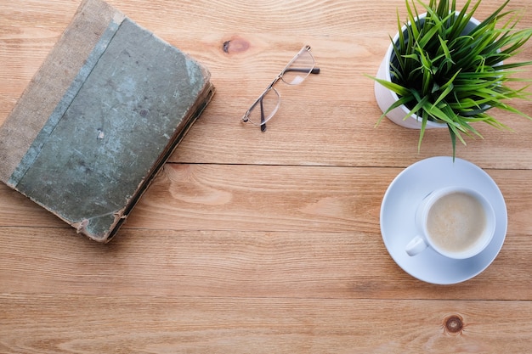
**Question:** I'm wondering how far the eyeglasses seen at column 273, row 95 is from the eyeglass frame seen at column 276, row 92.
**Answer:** Straight line: 6 millimetres.

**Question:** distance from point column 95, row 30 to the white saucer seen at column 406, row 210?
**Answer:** Best guess: 446 millimetres.

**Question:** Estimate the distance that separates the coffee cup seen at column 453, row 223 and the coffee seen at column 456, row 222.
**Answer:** I'd say 4 millimetres.

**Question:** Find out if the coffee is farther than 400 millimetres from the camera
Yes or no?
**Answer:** yes

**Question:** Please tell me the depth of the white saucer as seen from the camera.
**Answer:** The camera is 841 millimetres from the white saucer.

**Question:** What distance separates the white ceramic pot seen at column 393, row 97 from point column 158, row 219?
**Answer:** Roughly 331 millimetres.

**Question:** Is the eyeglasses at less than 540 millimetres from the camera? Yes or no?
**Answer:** no

